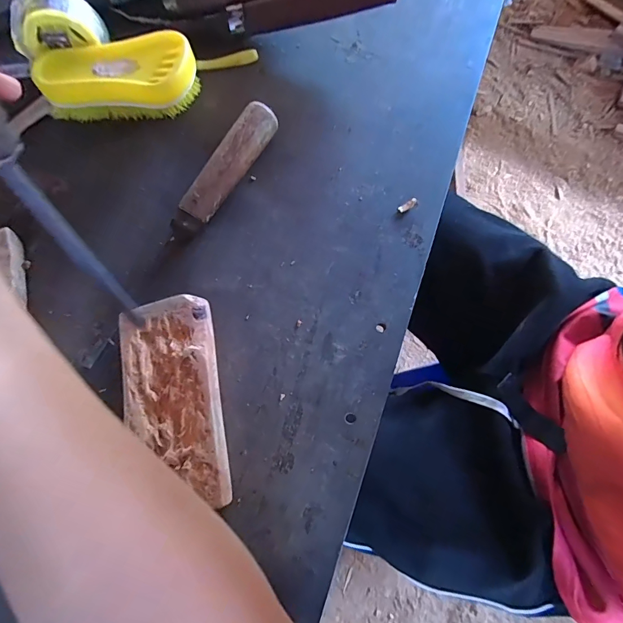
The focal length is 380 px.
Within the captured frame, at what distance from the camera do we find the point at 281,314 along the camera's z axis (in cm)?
28.5

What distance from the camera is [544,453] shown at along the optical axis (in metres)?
0.376

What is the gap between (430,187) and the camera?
31.6 cm

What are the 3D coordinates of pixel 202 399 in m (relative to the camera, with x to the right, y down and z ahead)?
(-0.070, 0.056, 0.243)

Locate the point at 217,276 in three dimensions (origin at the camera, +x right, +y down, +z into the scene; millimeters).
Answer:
(-72, -27, 292)

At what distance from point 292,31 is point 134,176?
0.199 m

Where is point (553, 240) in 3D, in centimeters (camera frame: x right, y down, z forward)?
(71.5, -20.9, 112.1)

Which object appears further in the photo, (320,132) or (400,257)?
(320,132)

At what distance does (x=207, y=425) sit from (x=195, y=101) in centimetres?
27.8

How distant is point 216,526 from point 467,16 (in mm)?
475

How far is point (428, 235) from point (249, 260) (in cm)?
14.4

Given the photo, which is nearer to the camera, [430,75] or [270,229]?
[270,229]

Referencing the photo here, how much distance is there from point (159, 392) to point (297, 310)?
11.0cm

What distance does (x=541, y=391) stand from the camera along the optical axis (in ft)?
1.330

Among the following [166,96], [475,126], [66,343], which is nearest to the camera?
[66,343]

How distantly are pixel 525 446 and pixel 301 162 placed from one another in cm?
35.7

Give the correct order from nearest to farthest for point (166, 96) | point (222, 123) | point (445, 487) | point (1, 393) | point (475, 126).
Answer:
1. point (1, 393)
2. point (166, 96)
3. point (222, 123)
4. point (445, 487)
5. point (475, 126)

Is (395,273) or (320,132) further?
(320,132)

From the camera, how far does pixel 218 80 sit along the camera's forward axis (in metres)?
0.344

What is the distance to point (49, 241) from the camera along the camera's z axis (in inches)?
11.73

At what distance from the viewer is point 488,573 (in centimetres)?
34.9

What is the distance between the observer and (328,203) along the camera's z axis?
1.030 ft

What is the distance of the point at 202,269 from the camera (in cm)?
29.2
